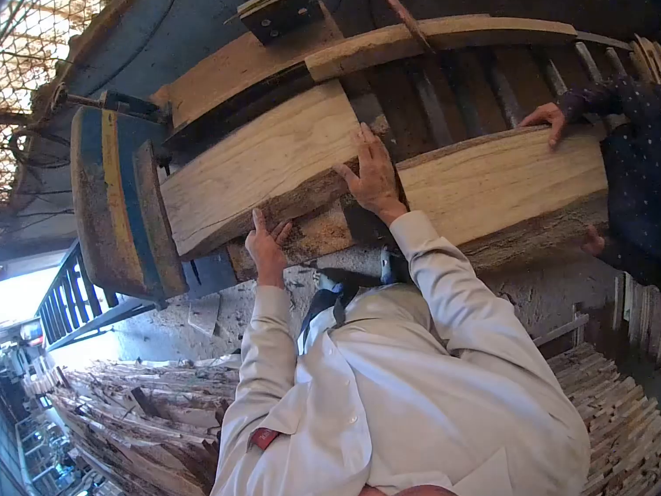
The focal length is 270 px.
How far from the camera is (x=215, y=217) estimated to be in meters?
0.587

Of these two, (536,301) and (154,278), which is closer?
(154,278)

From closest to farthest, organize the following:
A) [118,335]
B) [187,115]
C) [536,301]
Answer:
[187,115] < [536,301] < [118,335]

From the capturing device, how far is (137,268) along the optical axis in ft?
1.492

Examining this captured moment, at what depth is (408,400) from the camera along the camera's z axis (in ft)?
0.778

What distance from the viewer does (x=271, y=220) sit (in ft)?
1.923

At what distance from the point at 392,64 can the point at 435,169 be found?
271 mm

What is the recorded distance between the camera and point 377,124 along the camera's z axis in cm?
52.2

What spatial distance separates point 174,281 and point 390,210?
0.472 metres

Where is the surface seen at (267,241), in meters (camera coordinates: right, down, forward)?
(-0.129, -0.014, 0.545)

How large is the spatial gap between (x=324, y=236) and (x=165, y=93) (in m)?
0.657

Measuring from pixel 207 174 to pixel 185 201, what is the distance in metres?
0.095

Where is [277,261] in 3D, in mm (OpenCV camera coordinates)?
(-107, 27, 536)

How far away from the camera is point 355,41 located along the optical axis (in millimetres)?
421

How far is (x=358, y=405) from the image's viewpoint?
25.9 cm

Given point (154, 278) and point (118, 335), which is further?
point (118, 335)

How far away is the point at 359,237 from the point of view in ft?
4.887

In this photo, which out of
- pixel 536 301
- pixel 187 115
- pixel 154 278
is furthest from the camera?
pixel 536 301

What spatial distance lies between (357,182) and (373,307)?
10.05 inches

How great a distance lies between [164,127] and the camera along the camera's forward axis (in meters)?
0.612

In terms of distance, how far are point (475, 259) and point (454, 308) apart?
19.2 centimetres

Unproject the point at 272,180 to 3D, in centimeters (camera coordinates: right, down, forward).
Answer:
(-12.3, -14.5, 55.1)

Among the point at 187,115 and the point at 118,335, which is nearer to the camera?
the point at 187,115
